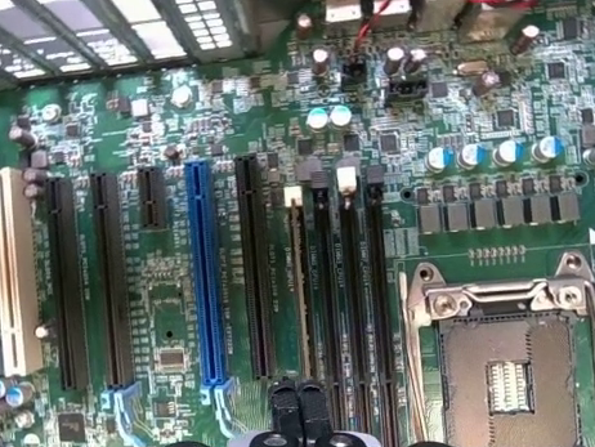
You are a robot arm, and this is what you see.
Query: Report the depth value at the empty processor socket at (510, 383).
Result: 20.3 cm
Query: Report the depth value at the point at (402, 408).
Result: 20.3 cm
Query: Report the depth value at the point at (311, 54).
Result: 21.6 cm
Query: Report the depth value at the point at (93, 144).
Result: 21.7 cm
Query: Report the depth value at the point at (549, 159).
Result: 20.4 cm
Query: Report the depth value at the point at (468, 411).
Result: 20.2 cm
